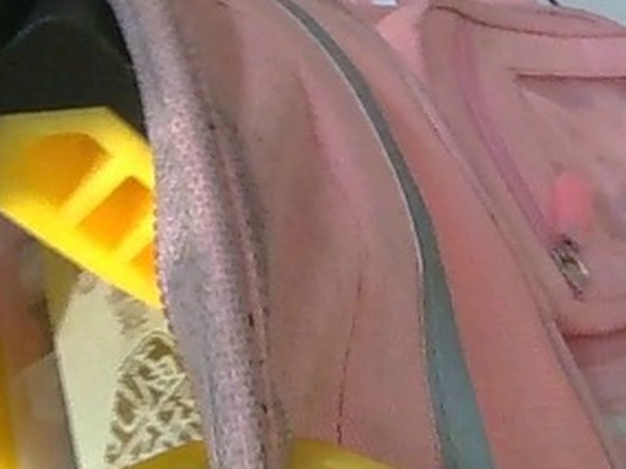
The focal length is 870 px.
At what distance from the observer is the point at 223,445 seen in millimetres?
74

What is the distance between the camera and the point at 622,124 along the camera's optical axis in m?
0.38

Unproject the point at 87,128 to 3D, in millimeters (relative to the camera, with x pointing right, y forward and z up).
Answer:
(-27, 102, 13)

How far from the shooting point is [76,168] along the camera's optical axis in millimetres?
107

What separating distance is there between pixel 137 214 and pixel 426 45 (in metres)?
0.24

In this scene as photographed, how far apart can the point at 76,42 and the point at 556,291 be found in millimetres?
260

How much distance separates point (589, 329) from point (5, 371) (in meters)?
0.23

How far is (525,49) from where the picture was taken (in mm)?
369

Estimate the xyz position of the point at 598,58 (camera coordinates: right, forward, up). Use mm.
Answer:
(123, 386, 77)

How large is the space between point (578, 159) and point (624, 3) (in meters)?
0.17

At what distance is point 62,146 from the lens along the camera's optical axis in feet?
0.34

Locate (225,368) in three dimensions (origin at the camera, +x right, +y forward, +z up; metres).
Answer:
(-0.008, 0.077, -0.012)

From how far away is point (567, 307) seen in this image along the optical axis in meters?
0.32

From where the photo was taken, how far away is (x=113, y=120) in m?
0.10

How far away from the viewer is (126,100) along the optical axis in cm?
10.2

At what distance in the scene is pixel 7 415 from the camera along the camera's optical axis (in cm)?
14.8
